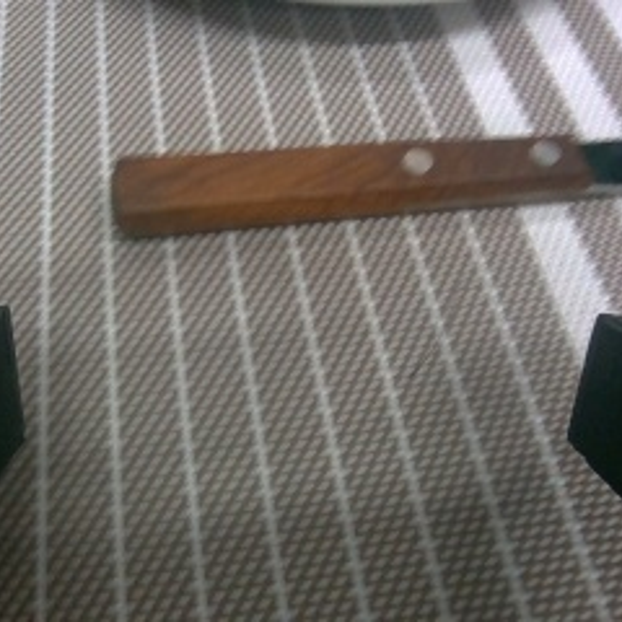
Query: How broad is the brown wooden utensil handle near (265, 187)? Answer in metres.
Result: 0.014 metres
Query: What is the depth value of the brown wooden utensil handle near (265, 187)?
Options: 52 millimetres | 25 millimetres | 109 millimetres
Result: 109 millimetres
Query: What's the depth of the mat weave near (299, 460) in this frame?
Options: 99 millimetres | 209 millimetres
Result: 99 millimetres
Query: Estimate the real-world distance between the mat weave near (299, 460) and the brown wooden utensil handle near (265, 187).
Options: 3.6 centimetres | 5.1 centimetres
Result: 5.1 centimetres
